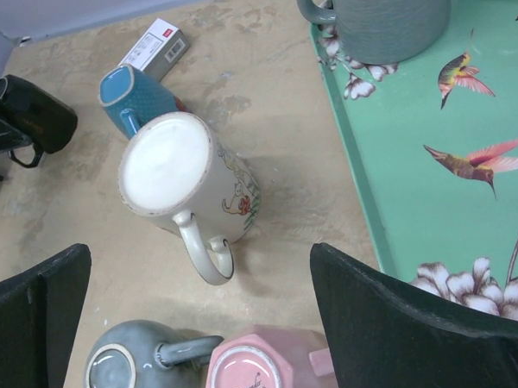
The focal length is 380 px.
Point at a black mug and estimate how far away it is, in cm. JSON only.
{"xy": [22, 104], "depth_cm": 53.6}
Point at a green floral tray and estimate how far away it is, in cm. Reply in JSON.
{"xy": [449, 119], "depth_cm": 32.5}
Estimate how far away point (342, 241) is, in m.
0.340
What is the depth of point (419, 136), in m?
0.333
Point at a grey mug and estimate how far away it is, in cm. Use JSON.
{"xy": [388, 28], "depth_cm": 33.0}
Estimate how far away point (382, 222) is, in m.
0.324
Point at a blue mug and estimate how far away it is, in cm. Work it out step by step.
Location: (136, 98)
Edge pixels: (111, 118), (160, 84)
Size in the image = √((160 - 111)² + (118 - 84)²) = 60 px
Actual size ≈ 6.7 cm
Distance = focal length × actual size / size in the image = 380 × 6.7 / 60 = 42.4 cm
